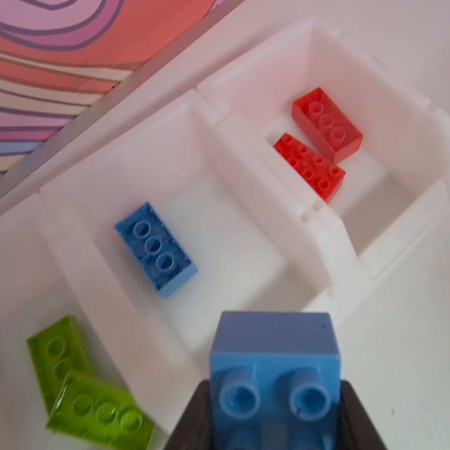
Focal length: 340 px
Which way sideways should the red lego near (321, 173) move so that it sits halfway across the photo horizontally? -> Left.
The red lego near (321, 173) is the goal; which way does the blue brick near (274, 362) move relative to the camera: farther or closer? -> Farther.
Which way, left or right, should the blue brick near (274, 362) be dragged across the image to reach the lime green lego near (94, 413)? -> Left.
